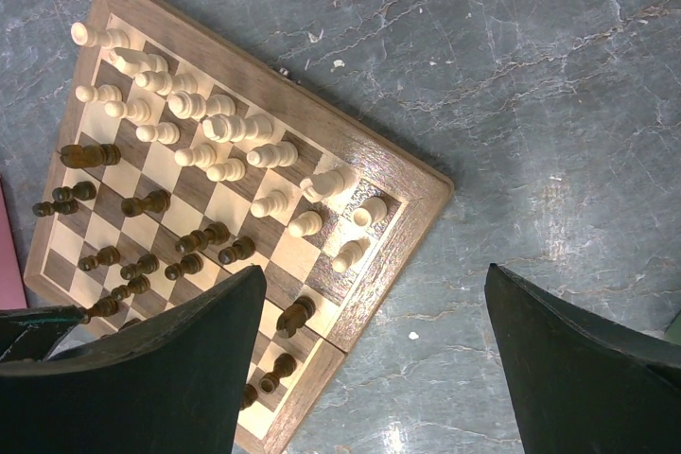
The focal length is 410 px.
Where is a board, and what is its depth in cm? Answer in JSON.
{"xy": [335, 142], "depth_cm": 26.5}
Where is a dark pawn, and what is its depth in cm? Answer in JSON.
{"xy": [154, 203], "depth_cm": 29.8}
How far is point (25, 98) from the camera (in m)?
0.357
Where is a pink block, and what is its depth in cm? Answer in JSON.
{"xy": [1, 278], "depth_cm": 39.0}
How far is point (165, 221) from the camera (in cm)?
31.5
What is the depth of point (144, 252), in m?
0.328
